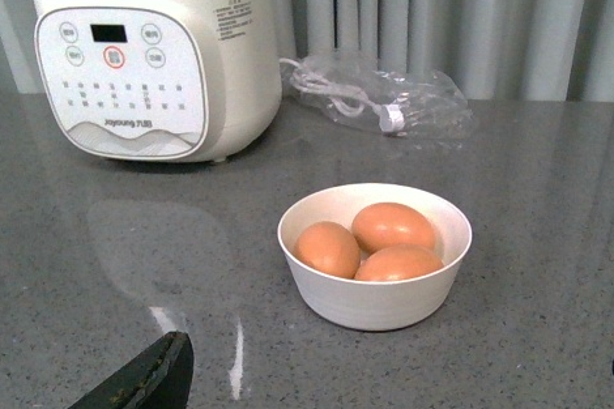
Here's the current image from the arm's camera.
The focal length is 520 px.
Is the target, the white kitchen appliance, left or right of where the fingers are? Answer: left
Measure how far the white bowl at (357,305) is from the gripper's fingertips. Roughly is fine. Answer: 19 cm
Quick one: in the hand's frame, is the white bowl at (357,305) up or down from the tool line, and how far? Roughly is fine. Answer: 11 cm down
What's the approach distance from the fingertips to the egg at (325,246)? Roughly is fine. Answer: 19 cm
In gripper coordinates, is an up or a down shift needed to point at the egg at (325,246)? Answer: down
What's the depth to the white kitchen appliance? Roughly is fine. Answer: 42 cm
